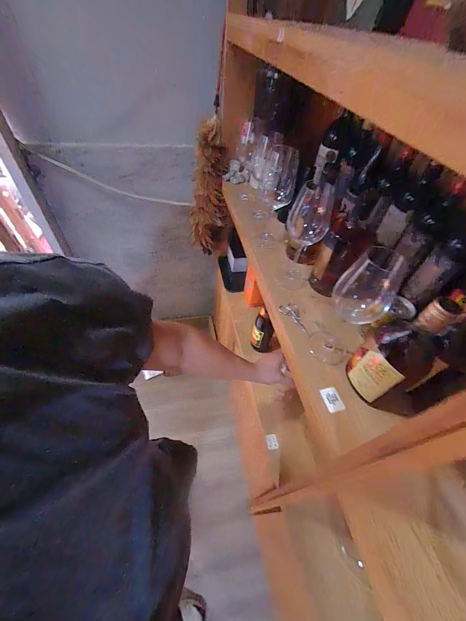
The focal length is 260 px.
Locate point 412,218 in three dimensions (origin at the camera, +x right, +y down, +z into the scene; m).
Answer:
(0.364, -0.186, 0.524)

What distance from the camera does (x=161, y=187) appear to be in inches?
40.83

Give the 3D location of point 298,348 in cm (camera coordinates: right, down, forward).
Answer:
(13.3, 7.7, 52.2)

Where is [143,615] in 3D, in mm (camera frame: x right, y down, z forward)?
(-88, 298, 252)

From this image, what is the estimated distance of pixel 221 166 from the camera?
889 millimetres

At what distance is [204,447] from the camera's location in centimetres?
142.7

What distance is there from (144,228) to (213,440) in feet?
3.847

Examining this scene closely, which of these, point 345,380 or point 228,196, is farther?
point 228,196

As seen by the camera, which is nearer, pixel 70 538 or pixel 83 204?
pixel 70 538

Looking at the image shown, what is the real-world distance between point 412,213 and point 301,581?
900 mm

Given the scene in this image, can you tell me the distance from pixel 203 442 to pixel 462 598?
4.231 feet

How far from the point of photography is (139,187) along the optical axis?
1043 millimetres

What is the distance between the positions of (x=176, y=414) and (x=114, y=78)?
4.912 ft

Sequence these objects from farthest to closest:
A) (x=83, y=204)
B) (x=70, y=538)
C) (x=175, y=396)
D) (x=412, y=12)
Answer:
(x=175, y=396), (x=83, y=204), (x=412, y=12), (x=70, y=538)

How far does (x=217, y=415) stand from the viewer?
4.898ft

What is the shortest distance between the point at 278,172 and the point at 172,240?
0.686 m

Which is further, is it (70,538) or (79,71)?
(79,71)

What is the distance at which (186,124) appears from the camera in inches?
33.10

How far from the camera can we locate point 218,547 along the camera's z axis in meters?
1.158

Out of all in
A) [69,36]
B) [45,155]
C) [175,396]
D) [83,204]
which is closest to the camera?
[69,36]

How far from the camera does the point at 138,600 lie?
249 millimetres

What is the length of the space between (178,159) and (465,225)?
2.890 feet

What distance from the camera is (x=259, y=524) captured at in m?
1.184
